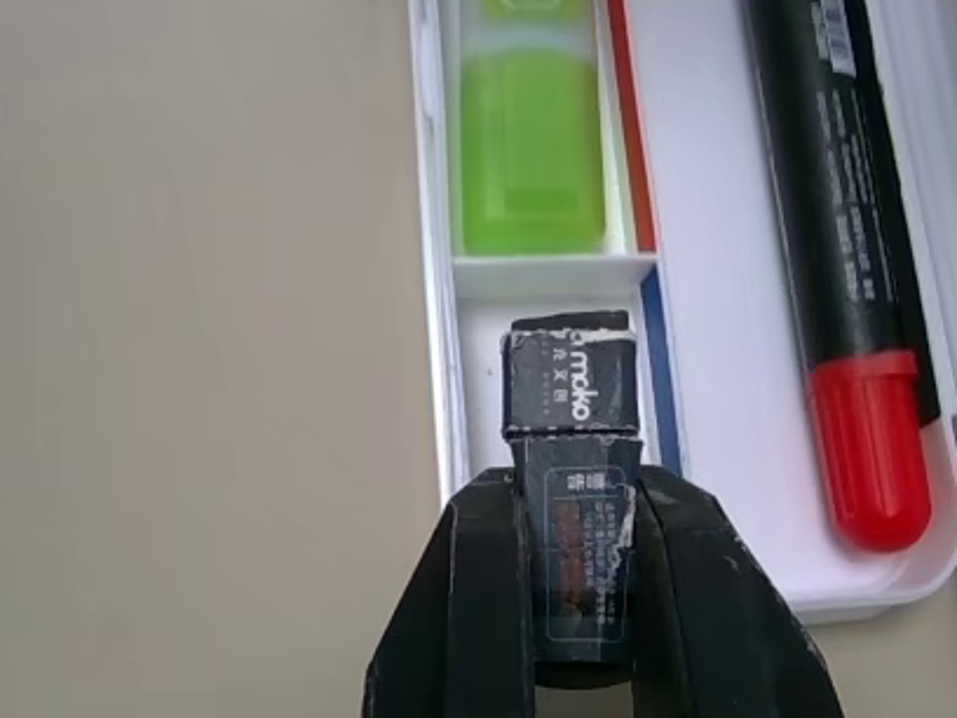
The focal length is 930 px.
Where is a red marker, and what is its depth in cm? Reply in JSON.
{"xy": [857, 355], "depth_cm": 15.9}
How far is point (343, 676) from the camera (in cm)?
15.1
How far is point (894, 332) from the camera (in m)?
0.160
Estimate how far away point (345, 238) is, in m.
0.169
